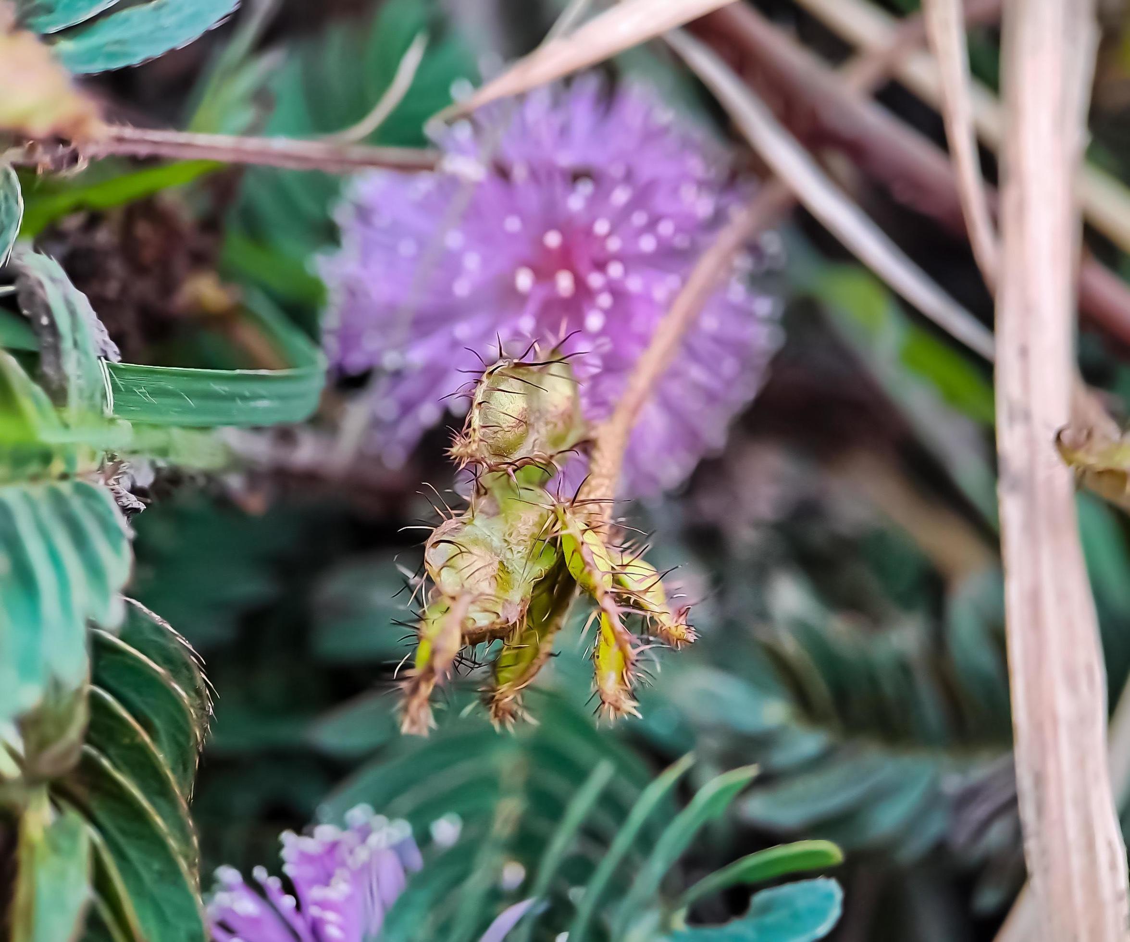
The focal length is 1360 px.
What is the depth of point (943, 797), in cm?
8.4
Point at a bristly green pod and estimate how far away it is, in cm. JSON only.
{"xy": [527, 556], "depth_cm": 5.6}
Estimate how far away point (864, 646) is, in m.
0.086
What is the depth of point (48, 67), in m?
0.061
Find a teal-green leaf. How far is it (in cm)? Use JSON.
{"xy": [221, 390], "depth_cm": 6.2}
